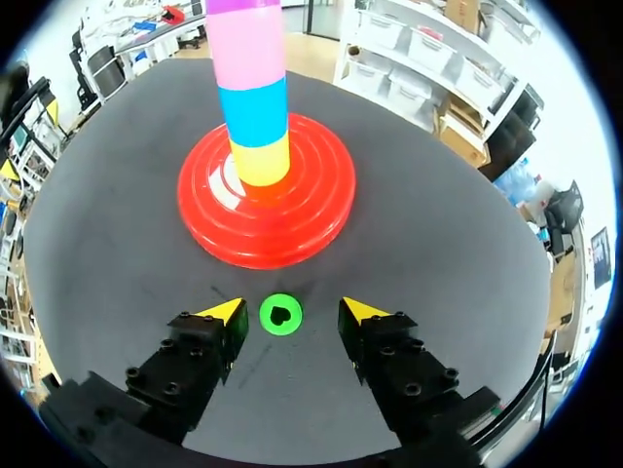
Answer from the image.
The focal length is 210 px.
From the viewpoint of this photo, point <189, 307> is 150 millimetres away.
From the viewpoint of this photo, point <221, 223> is 156 millimetres away.
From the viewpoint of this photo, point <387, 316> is 84 millimetres away.
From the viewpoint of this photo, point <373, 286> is 164 millimetres away.
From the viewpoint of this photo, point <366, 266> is 170 millimetres away.
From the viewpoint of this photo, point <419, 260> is 173 millimetres away.
